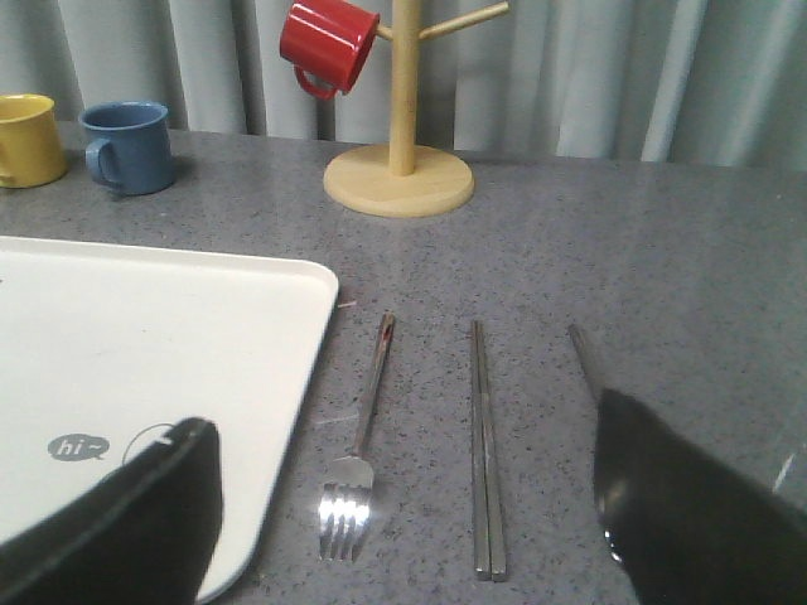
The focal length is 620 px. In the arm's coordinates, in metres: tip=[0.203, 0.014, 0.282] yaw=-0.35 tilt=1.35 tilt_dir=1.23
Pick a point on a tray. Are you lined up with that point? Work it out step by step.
Tray: at (127, 340)
Going straight down, the gripper lands: below the image
Gap right in the image ≈ -0.184 m
Gap up in the image ≈ 0.238 m
Image right, in the arm's axes = (cos(yaw), sin(yaw)) = (cos(-0.35), sin(-0.35)) = (0.939, -0.343)
Image up, in the arm's axes = (-sin(yaw), cos(yaw)) = (0.343, 0.939)
Move = gap right × image right + gap up × image up = -0.184 × (0.939, -0.343) + 0.238 × (0.343, 0.939) = (-0.091, 0.287) m
New position = tip + move = (0.203, 0.014) + (-0.091, 0.287) = (0.112, 0.301) m
Distance to move = √((-0.091)² + 0.287²) = 0.301 m
Lined up (within 0.02 m)? 0.301 ≥ 0.02, so no
